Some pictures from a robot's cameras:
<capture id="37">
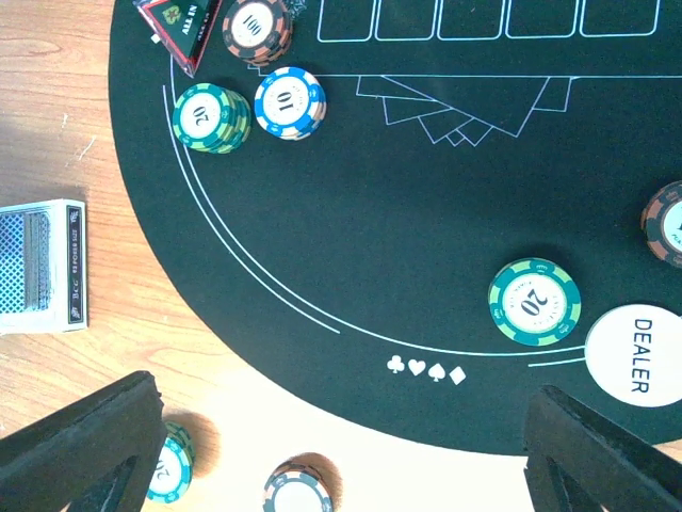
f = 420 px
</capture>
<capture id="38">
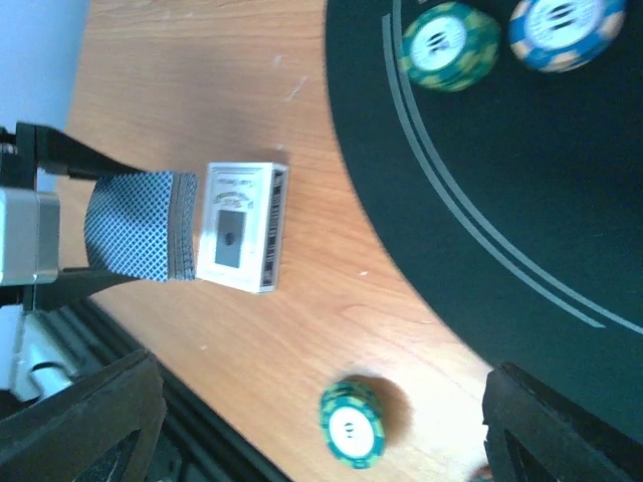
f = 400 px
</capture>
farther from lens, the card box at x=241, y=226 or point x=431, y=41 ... card box at x=241, y=226
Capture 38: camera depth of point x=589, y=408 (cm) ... 17.1
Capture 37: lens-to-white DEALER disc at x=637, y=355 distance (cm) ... 19.4
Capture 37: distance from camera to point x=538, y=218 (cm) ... 21.2
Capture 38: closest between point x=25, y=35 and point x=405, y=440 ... point x=405, y=440
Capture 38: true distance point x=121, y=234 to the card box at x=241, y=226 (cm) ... 7.7
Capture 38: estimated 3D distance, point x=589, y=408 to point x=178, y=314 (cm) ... 30.1
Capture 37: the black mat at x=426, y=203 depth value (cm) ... 22.8
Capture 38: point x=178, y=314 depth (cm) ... 34.7
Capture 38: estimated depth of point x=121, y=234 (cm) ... 23.1
